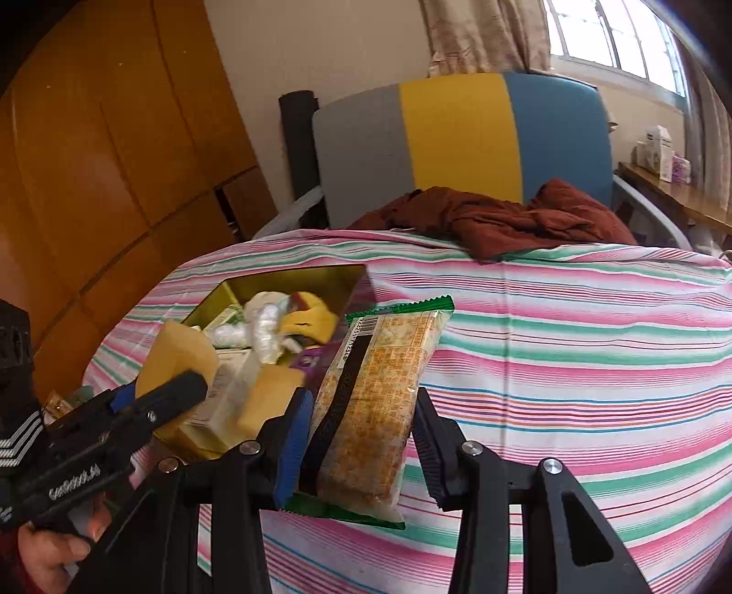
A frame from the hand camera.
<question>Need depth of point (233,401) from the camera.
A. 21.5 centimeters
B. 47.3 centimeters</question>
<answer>A</answer>
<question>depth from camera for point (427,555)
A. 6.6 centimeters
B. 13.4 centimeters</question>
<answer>B</answer>
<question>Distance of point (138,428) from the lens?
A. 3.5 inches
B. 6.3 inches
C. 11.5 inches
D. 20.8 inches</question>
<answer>A</answer>
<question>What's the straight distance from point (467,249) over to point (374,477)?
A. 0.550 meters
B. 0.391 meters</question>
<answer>B</answer>
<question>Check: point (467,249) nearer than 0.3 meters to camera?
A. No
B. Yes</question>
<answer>A</answer>
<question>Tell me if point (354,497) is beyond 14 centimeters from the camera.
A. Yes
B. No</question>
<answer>B</answer>
